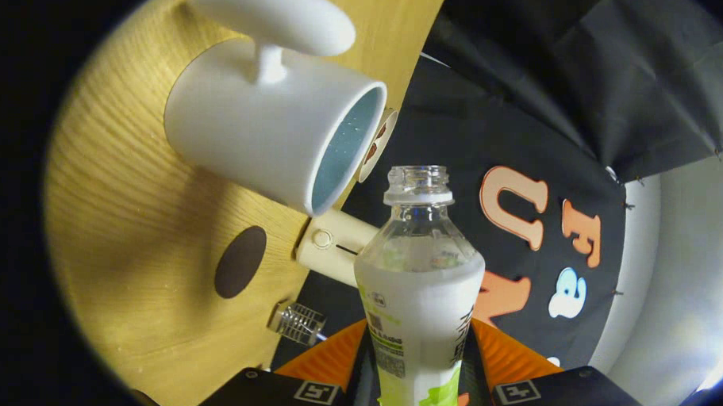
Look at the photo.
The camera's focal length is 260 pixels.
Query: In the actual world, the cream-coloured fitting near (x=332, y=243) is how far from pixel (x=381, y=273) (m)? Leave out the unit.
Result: 0.322
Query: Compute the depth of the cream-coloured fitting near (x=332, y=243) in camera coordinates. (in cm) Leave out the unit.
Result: 40.7
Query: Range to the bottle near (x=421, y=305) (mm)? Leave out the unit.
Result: 88
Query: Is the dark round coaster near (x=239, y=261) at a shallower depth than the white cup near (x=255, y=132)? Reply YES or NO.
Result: NO
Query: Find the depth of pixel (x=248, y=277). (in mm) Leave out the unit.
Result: 292
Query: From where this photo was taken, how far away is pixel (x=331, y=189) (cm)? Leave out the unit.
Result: 14.1
